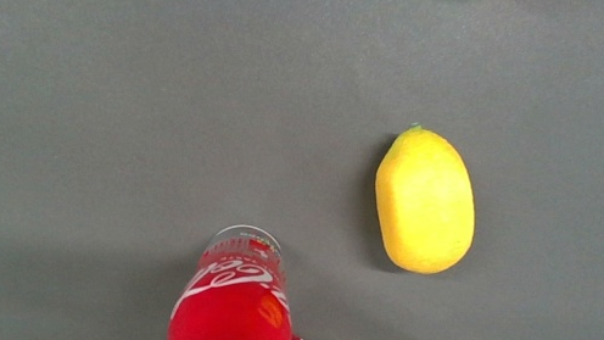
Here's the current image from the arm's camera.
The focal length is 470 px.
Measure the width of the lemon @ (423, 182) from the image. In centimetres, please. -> 5.0 centimetres
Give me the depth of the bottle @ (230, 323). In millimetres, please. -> 171 millimetres
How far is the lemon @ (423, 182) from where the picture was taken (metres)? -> 0.249 metres
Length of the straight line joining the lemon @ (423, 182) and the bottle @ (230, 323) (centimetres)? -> 13.8 centimetres
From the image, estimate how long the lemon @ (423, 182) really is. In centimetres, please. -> 8.3 centimetres
